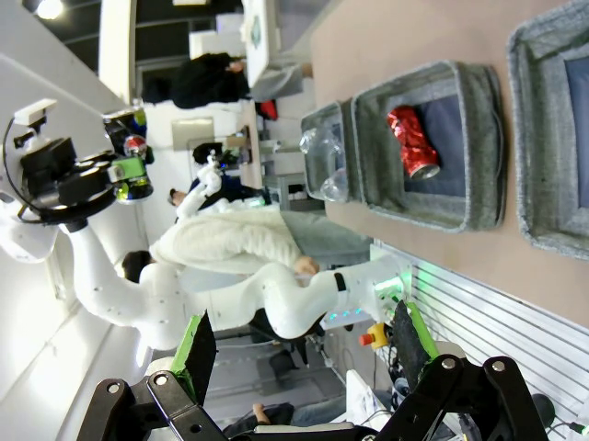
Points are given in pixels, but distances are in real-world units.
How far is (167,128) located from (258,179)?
425.0cm

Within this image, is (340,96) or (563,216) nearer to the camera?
(563,216)

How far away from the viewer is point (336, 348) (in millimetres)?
4137

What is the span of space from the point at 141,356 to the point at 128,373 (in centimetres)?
61.9

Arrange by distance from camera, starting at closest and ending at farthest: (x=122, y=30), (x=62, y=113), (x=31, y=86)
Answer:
(x=31, y=86) < (x=62, y=113) < (x=122, y=30)

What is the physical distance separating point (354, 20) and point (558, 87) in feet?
1.815

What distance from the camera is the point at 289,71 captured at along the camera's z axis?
198.5 centimetres

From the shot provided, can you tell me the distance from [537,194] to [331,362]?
4636mm

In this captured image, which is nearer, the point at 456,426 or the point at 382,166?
the point at 382,166

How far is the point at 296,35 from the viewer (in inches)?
136.37

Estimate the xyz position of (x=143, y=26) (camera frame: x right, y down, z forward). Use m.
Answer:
(-2.752, -3.706, 4.967)

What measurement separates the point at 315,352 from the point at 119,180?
4.803m

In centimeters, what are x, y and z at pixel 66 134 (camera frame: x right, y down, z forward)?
(-223.7, -91.8, 271.0)

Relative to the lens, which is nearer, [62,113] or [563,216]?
[563,216]

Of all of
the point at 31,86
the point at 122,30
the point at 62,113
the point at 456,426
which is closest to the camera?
the point at 456,426

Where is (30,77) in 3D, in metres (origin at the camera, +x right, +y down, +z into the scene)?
(-2.115, -1.210, 1.906)

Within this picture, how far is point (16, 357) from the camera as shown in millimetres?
1440

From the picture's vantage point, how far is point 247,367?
14.188ft

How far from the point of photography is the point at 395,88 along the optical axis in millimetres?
509

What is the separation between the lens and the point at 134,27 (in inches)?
192.99

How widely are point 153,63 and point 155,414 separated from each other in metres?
6.440

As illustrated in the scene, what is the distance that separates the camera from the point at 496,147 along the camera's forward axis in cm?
35.8

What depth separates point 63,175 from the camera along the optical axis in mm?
343
